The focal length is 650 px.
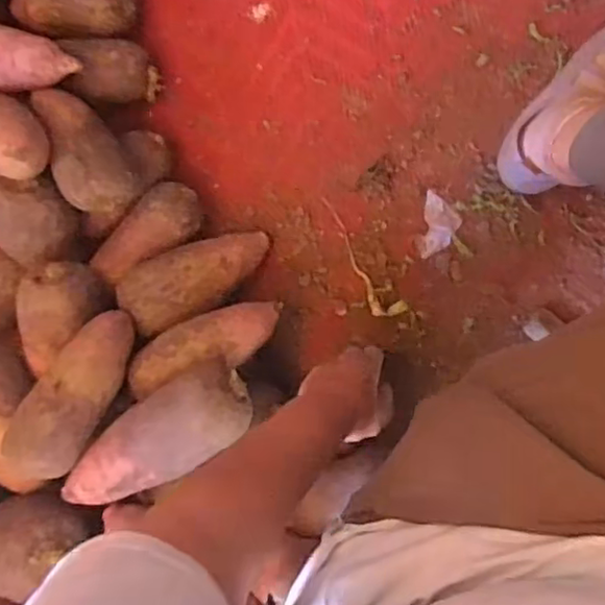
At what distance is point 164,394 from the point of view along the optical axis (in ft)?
2.05

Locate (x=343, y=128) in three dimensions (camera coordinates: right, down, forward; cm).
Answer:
(4.8, -19.3, 69.4)

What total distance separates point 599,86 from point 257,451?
430 mm

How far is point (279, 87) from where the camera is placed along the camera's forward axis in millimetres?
707

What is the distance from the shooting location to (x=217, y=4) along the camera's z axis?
0.70m

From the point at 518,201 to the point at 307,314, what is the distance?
26.2 cm

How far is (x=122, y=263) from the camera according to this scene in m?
0.71

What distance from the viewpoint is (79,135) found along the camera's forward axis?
64.5cm

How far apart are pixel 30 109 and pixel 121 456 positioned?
0.35m

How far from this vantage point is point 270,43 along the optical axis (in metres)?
0.70

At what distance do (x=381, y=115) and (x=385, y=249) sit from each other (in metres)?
0.14

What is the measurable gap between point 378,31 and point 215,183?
24.1 cm

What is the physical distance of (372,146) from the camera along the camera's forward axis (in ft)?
2.25

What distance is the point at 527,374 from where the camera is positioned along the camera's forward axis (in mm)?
359

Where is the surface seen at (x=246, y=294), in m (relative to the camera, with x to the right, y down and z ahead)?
(-0.054, -0.015, 0.734)

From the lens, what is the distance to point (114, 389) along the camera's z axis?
651 millimetres

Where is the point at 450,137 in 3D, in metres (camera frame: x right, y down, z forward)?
(0.160, -0.179, 0.664)

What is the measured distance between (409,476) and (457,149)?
39.4 centimetres
